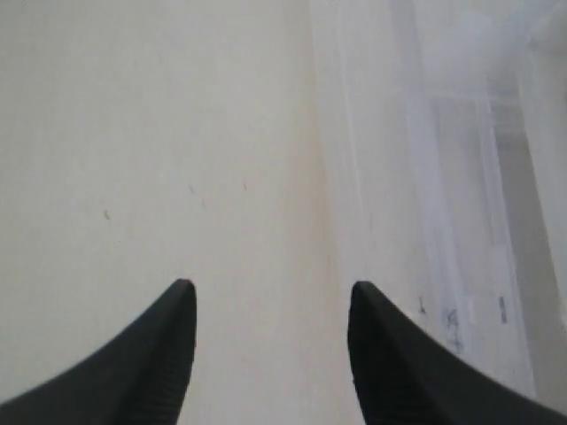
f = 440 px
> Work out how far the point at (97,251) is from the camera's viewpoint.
23.4 centimetres
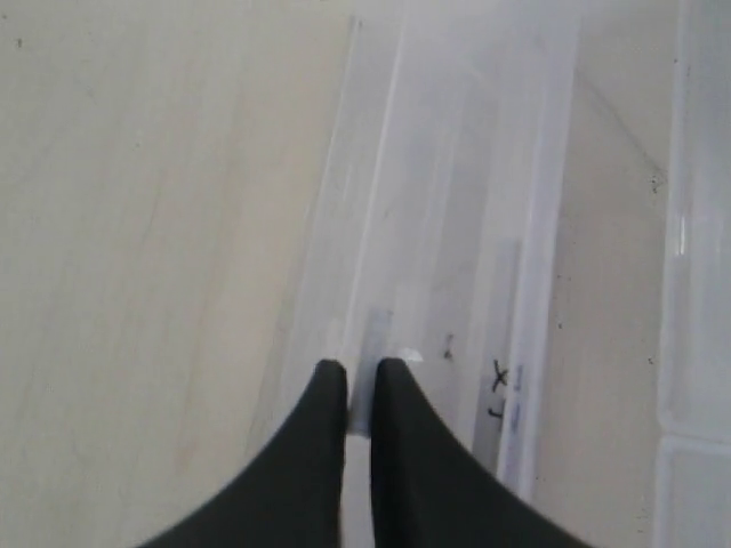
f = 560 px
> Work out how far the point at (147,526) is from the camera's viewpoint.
19.3 centimetres
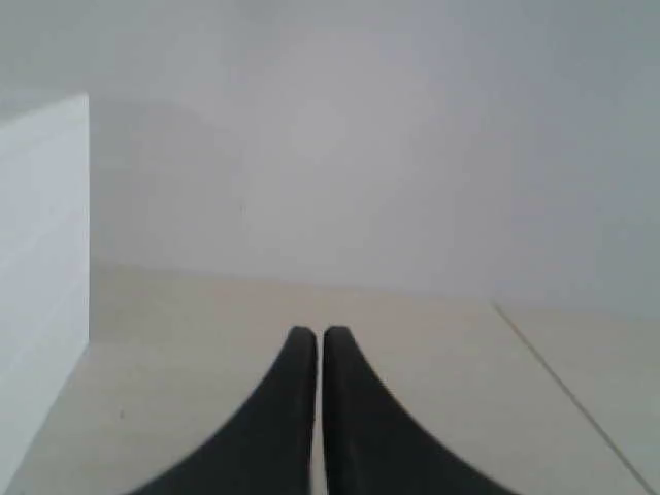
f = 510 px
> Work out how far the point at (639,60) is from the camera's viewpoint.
63.8 centimetres
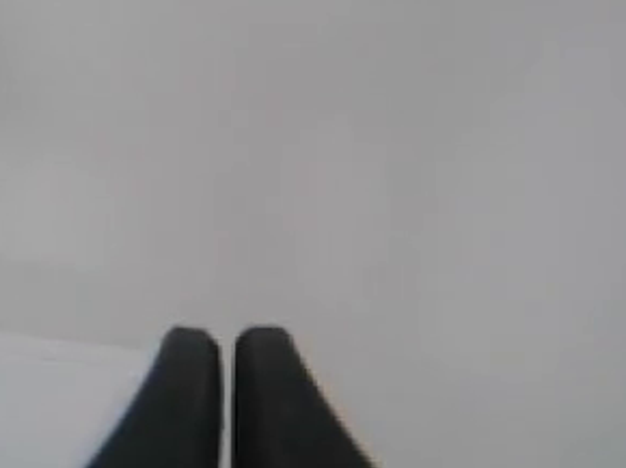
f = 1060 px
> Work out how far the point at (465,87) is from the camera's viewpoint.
47.1 centimetres
